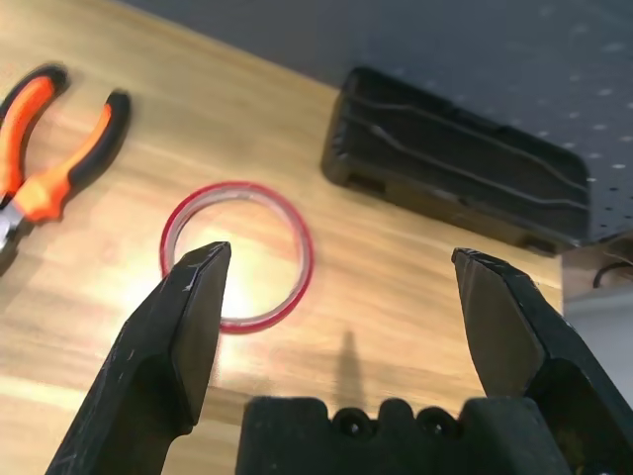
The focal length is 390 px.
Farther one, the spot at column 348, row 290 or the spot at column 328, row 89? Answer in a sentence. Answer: The spot at column 328, row 89 is deeper.
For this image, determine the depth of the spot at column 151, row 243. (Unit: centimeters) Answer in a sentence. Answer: I'd say 23.4cm.
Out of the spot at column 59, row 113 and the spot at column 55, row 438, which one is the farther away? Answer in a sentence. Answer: That's the spot at column 59, row 113.
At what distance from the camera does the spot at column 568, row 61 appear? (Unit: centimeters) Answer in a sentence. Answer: Its depth is about 24.3cm.
